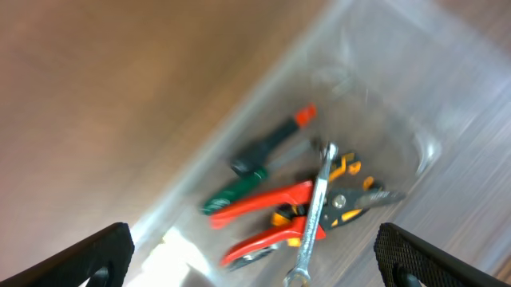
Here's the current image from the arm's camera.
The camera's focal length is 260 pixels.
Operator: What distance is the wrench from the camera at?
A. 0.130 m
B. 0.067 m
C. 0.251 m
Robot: C
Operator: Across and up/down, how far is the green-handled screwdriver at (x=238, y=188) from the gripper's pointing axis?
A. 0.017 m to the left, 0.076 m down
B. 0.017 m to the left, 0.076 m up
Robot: A
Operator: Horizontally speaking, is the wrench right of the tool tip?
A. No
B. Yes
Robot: B
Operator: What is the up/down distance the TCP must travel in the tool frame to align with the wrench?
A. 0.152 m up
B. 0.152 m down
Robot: B
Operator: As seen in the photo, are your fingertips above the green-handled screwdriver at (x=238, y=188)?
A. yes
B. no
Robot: B
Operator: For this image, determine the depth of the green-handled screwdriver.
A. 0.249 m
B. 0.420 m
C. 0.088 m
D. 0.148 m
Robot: A
